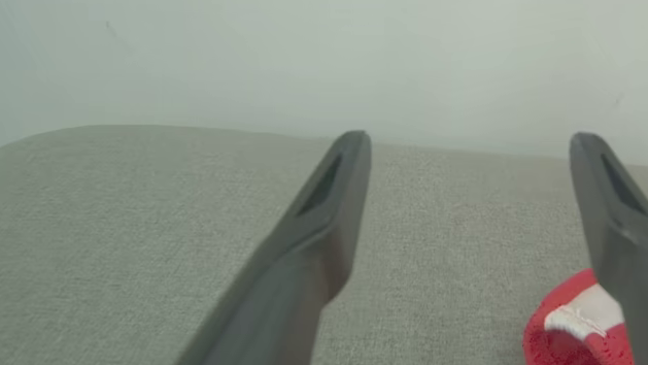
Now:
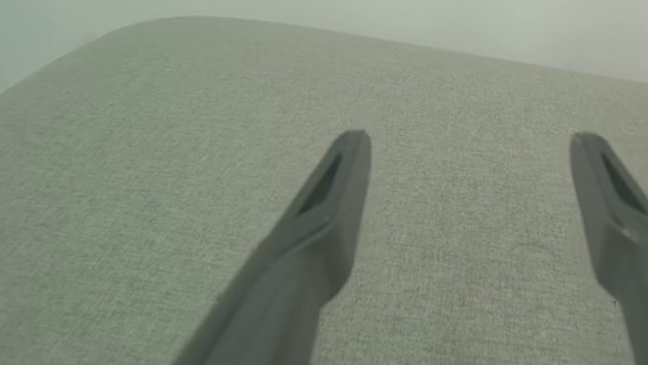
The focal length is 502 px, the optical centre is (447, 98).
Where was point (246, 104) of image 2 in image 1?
[132, 252]
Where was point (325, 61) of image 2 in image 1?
[234, 178]
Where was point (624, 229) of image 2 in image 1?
on the gripper
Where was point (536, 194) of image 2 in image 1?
[473, 342]
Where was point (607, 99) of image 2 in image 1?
[551, 193]
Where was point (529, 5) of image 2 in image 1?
[465, 80]
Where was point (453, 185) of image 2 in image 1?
[376, 342]
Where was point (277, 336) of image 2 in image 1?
on the gripper
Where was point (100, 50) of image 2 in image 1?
out of view
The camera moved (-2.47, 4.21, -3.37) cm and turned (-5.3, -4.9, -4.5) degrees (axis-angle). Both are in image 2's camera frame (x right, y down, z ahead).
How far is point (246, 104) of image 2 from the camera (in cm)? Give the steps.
Match in image 1: (132, 252)
Lens distortion: small
Corrected for the turn = (132, 252) rotated by (5.3, 4.9, 4.5) degrees = (186, 175)
Shift in y = 175 - 104 = 71 px
Pixels from centre = 175 - 98 = 77 px
Depth = (focal length × move down - pixels from centre × move ahead) / shift = (502 × 4.21 - 77 × (-3.37)) / 71 = (2113.42 - (-259.49)) / 71 = 2372.91 / 71 = 33.4 cm
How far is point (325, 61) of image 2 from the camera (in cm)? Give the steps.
Match in image 1: (234, 178)
Lens distortion: small
Corrected for the turn = (234, 178) rotated by (5.3, 4.9, 4.5) degrees = (281, 115)
Shift in y = 115 - 61 = 54 px
Pixels from centre = 115 - 98 = 17 px
Depth = (focal length × move down - pixels from centre × move ahead) / shift = (502 × 4.21 - 17 × (-3.37)) / 54 = (2113.42 - (-57.29)) / 54 = 2170.71 / 54 = 40.2 cm
